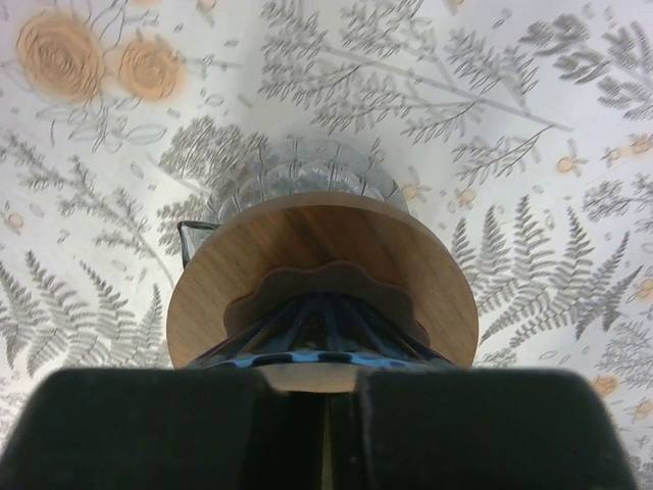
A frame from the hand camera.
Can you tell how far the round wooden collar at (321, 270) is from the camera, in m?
0.116
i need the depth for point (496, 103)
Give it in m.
0.207
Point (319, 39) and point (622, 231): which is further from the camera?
point (622, 231)
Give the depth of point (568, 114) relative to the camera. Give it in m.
0.211
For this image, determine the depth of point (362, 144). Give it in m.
0.212
